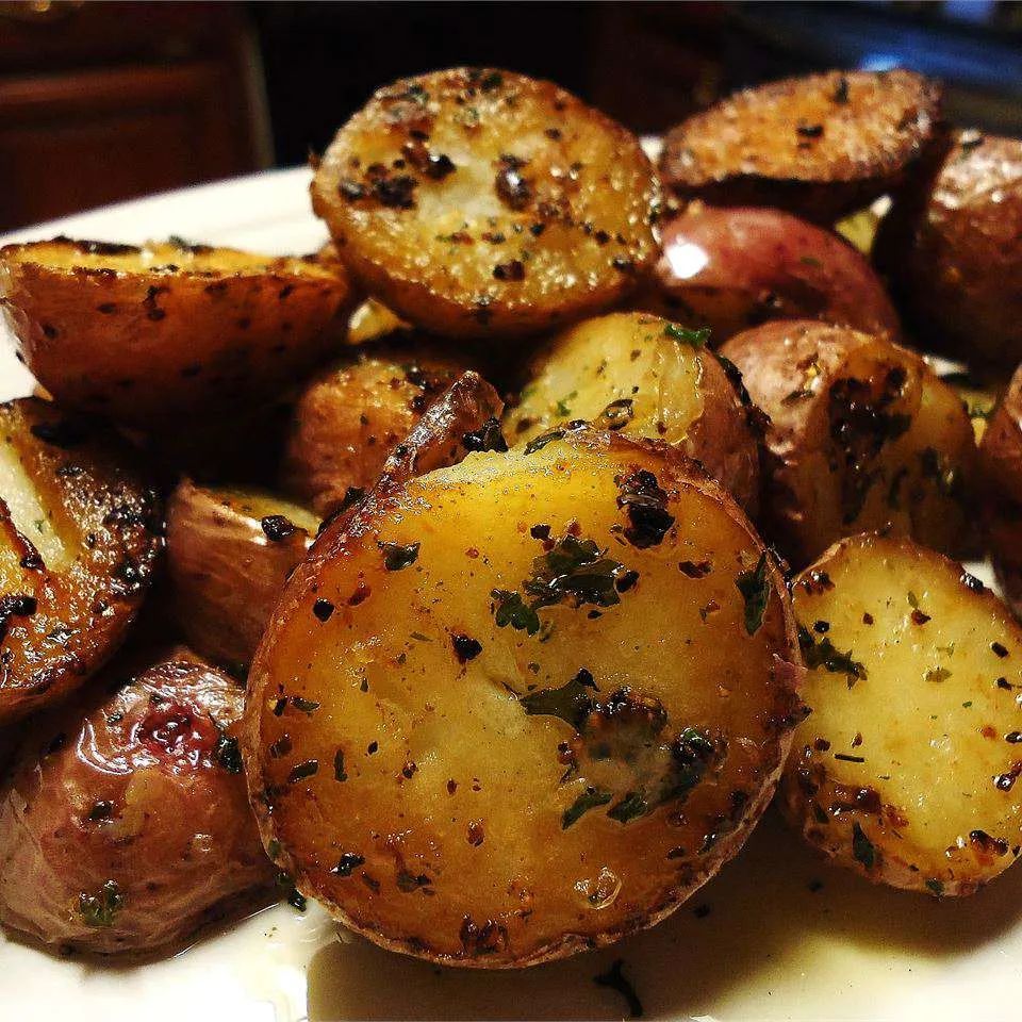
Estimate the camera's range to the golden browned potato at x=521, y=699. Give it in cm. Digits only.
13.9

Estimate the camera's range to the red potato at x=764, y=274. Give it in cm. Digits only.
19.1

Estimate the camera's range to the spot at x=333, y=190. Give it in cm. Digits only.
17.8

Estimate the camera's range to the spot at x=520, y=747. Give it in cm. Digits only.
13.9

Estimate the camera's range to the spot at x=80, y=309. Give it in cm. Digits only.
16.2

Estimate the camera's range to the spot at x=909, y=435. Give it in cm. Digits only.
17.4

